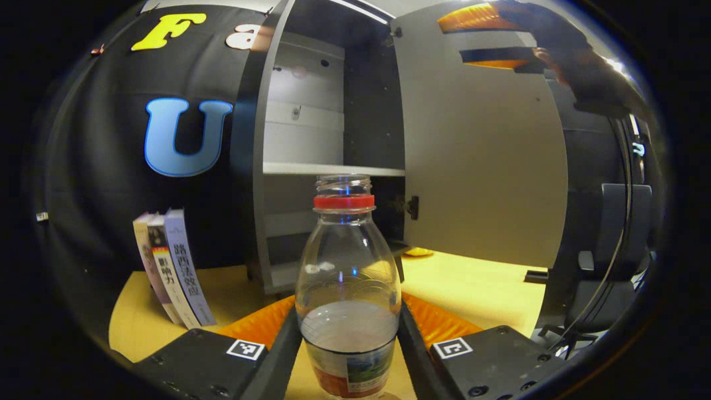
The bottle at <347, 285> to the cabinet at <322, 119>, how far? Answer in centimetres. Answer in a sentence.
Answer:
A straight line from the bottle at <347, 285> to the cabinet at <322, 119> would be 64.9 centimetres long.
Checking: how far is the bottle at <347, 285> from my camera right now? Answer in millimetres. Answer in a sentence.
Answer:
Along the camera's viewing axis, the bottle at <347, 285> is 94 millimetres out.
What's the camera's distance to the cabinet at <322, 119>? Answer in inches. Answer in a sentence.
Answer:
From the lens, the cabinet at <322, 119> is about 25.0 inches away.
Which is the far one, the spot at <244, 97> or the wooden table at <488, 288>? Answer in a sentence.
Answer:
Comparing the wooden table at <488, 288> and the spot at <244, 97>, the more distant object is the wooden table at <488, 288>.
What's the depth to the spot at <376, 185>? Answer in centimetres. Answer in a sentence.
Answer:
Seen from the camera, the spot at <376, 185> lies at a depth of 58.6 centimetres.
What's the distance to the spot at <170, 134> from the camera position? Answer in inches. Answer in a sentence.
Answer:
Measured from the camera, the spot at <170, 134> is 17.9 inches away.
